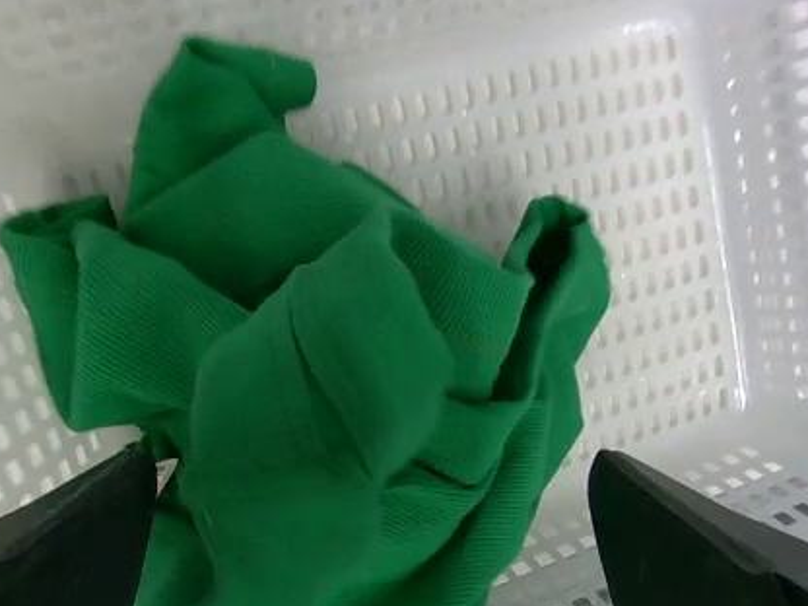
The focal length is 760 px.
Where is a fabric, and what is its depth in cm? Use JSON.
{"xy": [358, 383], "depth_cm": 15.0}
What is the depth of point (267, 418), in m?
0.151
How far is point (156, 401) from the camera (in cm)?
20.7
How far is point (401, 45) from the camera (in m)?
0.274
